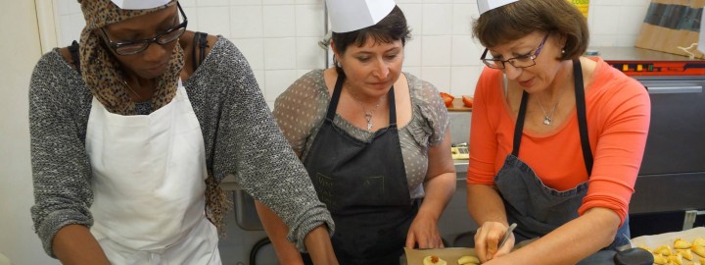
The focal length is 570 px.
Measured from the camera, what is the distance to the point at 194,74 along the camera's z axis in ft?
3.60

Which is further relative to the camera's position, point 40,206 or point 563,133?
point 563,133

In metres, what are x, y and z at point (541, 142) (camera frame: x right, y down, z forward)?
(0.46, 0.03, 1.38)

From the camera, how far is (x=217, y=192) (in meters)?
1.21

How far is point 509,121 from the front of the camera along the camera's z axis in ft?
4.71

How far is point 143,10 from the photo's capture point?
2.98 ft

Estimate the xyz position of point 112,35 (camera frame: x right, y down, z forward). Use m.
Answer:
(-0.40, -0.16, 0.94)

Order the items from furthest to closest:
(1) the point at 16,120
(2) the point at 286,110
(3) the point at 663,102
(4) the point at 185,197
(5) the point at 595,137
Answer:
(3) the point at 663,102 → (1) the point at 16,120 → (2) the point at 286,110 → (5) the point at 595,137 → (4) the point at 185,197

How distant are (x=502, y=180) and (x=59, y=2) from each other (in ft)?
5.50

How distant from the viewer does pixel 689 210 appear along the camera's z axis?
2643mm

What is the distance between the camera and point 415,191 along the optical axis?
1.65 meters

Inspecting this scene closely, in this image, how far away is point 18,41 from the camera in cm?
186

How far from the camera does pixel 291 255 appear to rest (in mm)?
1264

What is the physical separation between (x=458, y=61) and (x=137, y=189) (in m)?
1.89

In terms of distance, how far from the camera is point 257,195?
111 centimetres

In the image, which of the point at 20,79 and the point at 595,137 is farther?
the point at 20,79

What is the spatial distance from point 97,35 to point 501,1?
2.70ft

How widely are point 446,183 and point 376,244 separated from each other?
10.7 inches

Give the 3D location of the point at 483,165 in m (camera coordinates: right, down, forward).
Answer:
(0.35, 0.09, 1.50)

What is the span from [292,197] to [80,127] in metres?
0.40

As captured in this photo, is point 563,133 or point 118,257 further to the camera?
point 563,133

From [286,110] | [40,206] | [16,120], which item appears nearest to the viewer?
[40,206]

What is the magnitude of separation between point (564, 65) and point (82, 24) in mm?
1870
